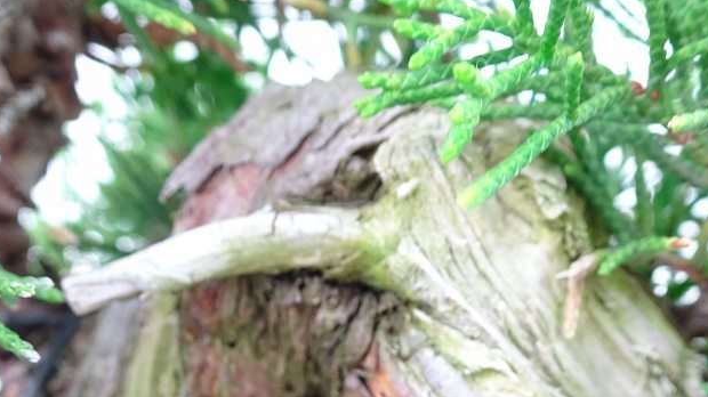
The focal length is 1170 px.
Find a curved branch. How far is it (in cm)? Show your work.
Position in the image: (226, 254)
Edges: (64, 289), (363, 225)
Span in pixels = √((363 - 64)² + (289 - 225)²) = 306 px
True span ≈ 2.9 cm
Distance from the camera = focal length · true span / span in pixels = 1170 · 2.9 / 306 = 11.1 cm
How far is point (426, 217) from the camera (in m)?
0.114
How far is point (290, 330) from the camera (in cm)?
12.2
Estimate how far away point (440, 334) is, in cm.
11.3
